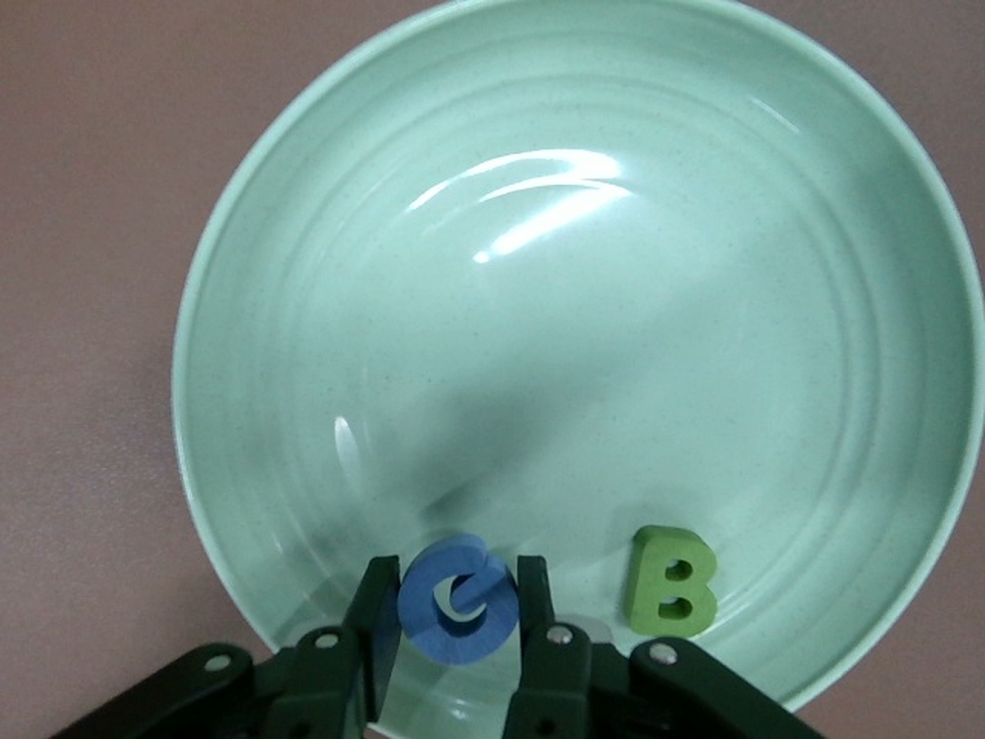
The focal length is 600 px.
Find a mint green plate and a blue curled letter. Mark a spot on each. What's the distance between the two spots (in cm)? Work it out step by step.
Mint green plate: pixel (565, 276), depth ≈ 16.2 cm
Blue curled letter: pixel (484, 581), depth ≈ 14.9 cm
Gap across the image ≈ 8.1 cm
Depth gap = 16.2 − 14.9 = 1.3 cm
Total distance = √(gap across the image² + depth gap²) = √(8.1² + 1.3²) = 8.2 cm
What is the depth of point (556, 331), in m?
0.165
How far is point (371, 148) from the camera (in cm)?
14.7
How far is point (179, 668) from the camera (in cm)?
10.7
